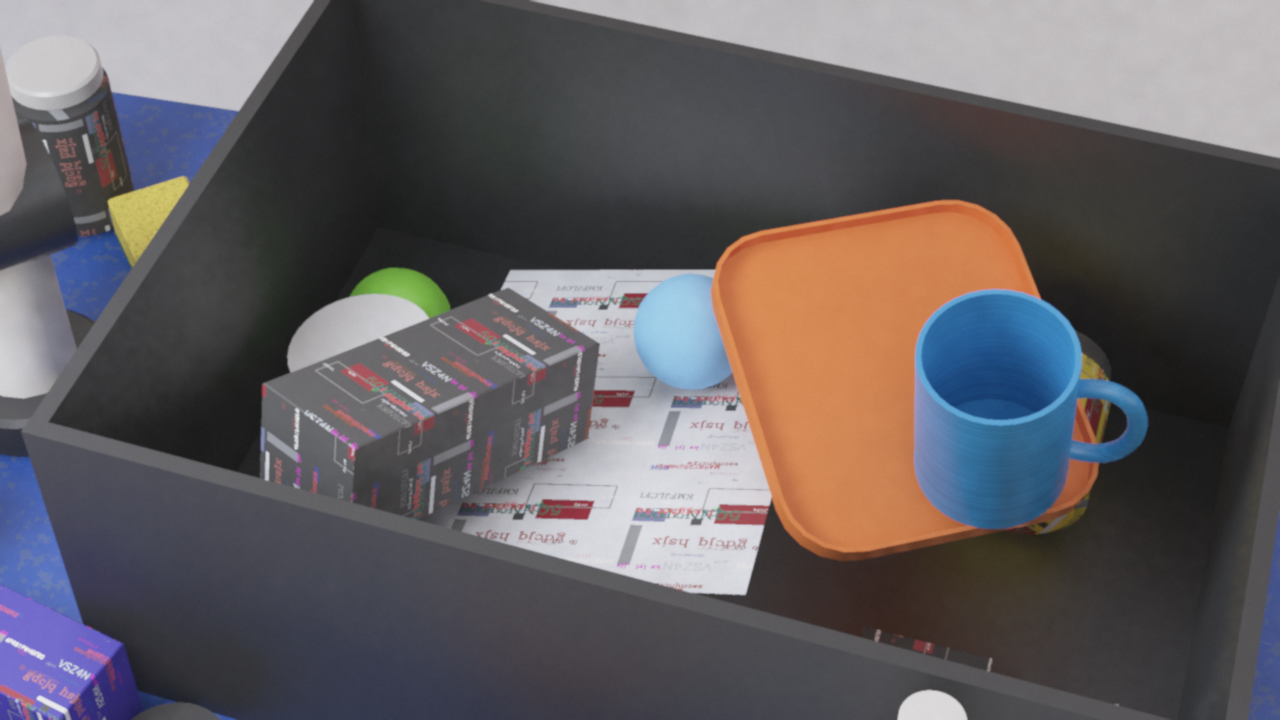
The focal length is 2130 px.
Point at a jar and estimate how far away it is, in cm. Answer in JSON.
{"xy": [73, 123], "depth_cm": 137.9}
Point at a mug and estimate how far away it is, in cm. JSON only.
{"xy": [1004, 379], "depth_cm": 115.6}
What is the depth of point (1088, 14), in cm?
276.4
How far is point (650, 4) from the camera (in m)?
2.770
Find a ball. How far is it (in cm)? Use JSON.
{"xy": [681, 334], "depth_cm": 119.3}
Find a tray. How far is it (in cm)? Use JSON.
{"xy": [852, 365], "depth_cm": 118.7}
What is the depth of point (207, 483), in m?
1.035
